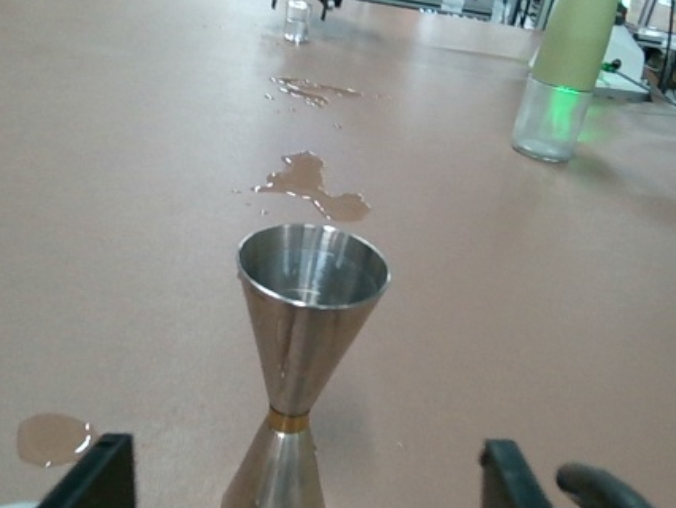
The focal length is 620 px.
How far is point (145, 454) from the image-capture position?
0.865 feet

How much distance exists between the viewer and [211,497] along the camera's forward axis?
0.251m

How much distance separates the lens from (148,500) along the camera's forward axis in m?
0.244

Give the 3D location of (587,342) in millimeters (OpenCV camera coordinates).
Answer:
(158, 56, 387)

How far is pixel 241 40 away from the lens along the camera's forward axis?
1.007m

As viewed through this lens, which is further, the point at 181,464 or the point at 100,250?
the point at 100,250

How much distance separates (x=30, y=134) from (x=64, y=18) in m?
0.523

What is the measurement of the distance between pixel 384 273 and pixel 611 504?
0.100 m

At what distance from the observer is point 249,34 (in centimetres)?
105.4

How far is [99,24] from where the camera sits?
0.951m

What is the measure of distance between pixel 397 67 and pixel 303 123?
15.24 inches

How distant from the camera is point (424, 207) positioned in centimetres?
53.0

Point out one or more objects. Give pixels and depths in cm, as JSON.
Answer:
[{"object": "tall yellow-green bottle", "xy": [568, 45], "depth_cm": 63.9}, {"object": "steel hourglass-shaped jigger", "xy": [299, 384], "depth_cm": 20.2}]

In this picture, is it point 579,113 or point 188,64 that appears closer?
point 579,113

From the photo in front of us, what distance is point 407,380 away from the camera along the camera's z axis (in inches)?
13.02

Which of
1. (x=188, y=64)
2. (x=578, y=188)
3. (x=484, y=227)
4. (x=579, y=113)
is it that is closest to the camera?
(x=484, y=227)

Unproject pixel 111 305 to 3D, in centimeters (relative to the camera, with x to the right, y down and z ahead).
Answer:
(-12.7, 2.9, 34.7)

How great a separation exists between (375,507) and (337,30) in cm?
110.7
